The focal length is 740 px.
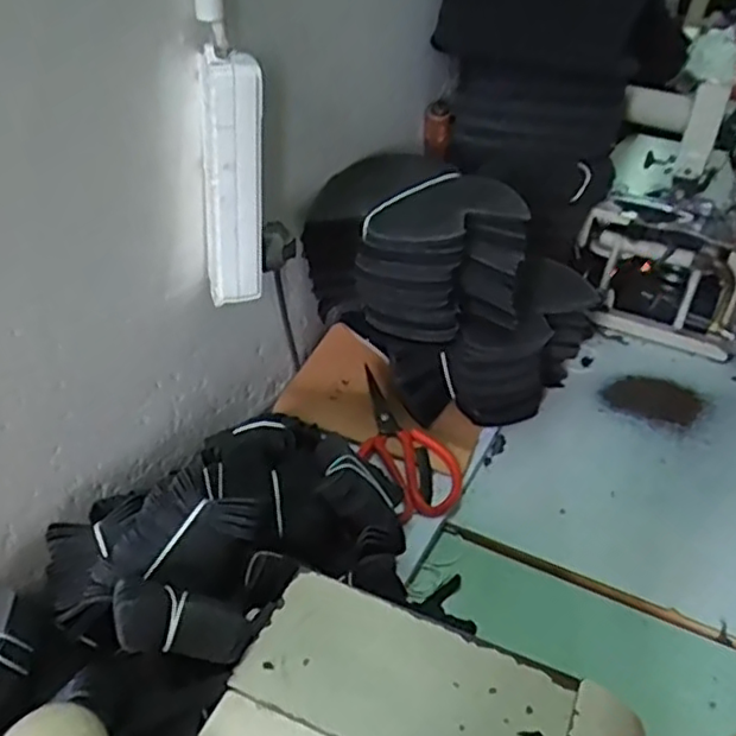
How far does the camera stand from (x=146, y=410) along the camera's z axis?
0.582 metres

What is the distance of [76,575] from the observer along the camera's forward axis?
0.483 metres

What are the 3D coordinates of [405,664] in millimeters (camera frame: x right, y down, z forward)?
(21, 167, 419)

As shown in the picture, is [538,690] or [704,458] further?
[704,458]

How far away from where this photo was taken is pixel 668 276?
94.3 centimetres

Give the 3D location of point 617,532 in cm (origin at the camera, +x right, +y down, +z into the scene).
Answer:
(23.1, 15.2, 68.4)

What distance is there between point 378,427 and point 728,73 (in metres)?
0.489

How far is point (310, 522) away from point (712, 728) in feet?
1.093

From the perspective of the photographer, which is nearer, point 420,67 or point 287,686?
point 287,686

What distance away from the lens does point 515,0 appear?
74.4cm

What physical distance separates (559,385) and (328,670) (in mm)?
522

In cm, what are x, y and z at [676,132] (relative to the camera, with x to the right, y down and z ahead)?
(37.5, -28.7, 90.3)

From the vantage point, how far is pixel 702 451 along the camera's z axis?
0.753 m

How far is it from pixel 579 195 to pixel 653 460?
0.308 meters

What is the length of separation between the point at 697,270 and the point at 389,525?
518 mm

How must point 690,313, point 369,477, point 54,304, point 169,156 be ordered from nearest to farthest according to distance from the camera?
point 54,304, point 169,156, point 369,477, point 690,313

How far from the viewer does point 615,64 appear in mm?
757

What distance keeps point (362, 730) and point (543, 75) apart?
0.660m

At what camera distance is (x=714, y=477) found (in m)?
0.712

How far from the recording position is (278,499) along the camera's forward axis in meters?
0.572

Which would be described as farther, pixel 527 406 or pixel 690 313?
pixel 690 313

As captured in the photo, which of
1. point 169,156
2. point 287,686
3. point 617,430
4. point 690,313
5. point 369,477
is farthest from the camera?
point 690,313

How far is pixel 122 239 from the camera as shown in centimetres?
49.8
